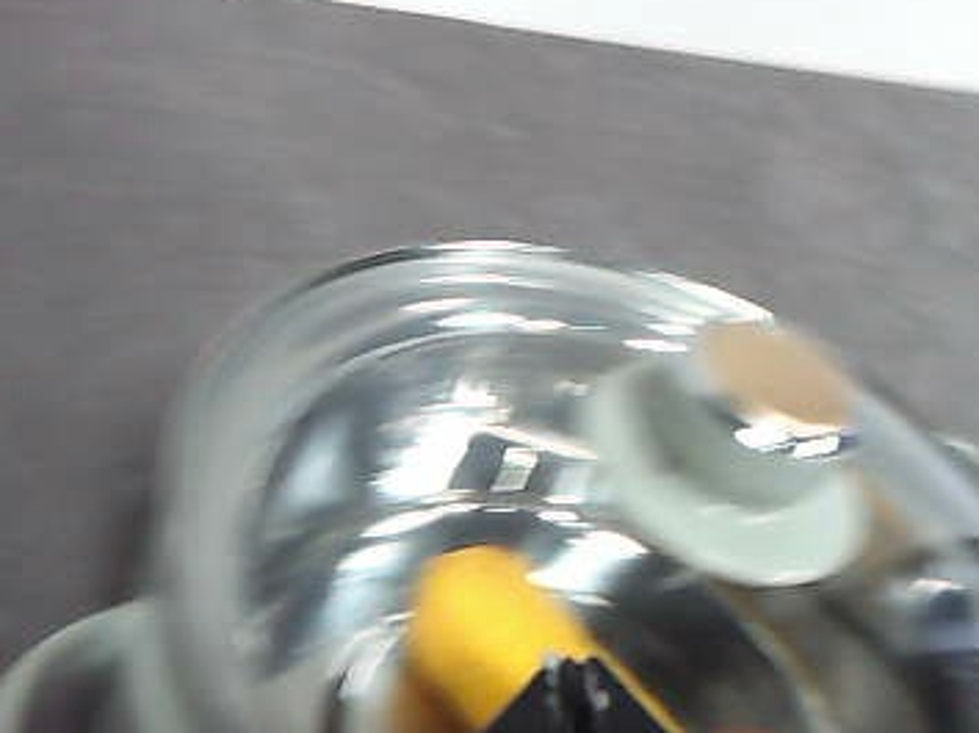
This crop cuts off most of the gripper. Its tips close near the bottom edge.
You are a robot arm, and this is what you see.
Q: Left or right: where is the corn at (477, 643) relative to the jaws?
A: left
Q: does the lid at (501, 449) fall within 0.6 m of gripper tips
(Y/N)
A: Y
Q: Give me the range from the camera to the corn at (477, 643). In m, please.
A: 0.29 m
